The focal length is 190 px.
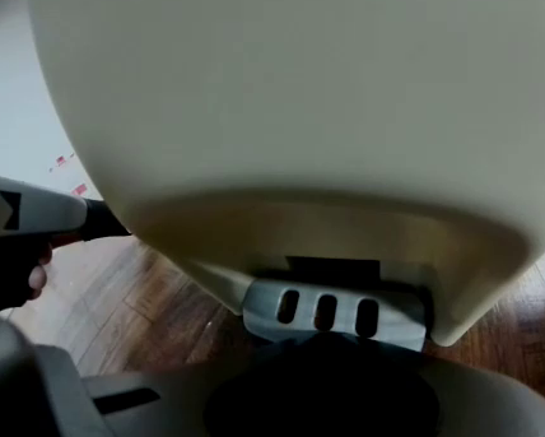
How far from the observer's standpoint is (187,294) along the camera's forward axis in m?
0.191

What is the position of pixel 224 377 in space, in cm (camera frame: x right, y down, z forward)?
(-2.3, 6.3, 6.5)

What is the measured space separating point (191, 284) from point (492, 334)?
264 millimetres

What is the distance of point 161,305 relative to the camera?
192 millimetres

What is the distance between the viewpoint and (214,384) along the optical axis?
2.43 inches

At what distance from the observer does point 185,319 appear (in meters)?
0.163

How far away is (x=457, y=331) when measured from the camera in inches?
2.05

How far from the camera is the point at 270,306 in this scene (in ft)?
0.358

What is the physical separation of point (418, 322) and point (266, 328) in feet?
0.294

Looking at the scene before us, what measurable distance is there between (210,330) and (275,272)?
82mm

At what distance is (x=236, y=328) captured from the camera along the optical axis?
13.8 cm

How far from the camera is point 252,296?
0.379 feet

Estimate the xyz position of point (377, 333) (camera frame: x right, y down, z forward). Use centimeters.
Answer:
(5.4, 6.2, 8.1)

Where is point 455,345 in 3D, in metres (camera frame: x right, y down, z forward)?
(0.100, 0.072, 0.062)

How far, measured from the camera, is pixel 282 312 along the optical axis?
107 millimetres
